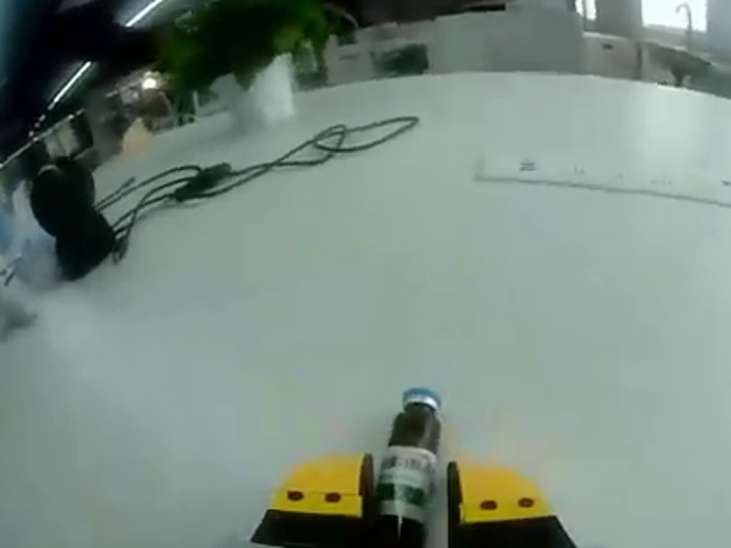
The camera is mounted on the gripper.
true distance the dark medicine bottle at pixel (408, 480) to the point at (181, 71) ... 67.9cm
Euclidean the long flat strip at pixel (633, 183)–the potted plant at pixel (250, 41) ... 60.2cm
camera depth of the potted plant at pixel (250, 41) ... 52.3cm
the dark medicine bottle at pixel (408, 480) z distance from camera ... 10.1cm
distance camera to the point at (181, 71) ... 51.9cm
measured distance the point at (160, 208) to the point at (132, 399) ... 32.9cm
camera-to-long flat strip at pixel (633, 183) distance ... 24.2cm
